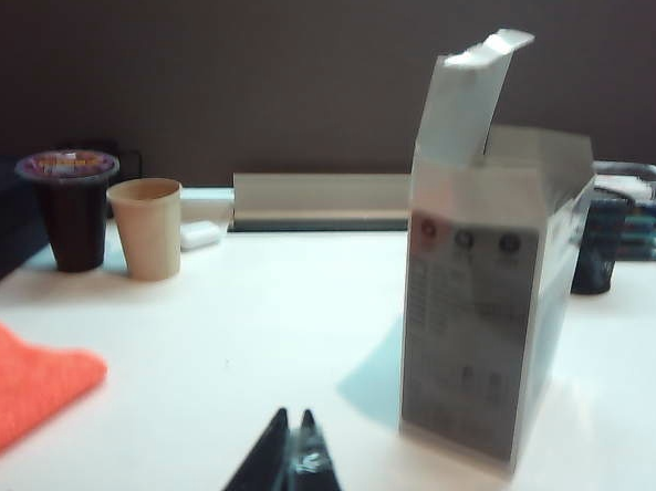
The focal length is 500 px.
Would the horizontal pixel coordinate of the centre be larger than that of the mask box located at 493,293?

no

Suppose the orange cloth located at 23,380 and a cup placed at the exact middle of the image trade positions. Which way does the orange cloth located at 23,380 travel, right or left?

right

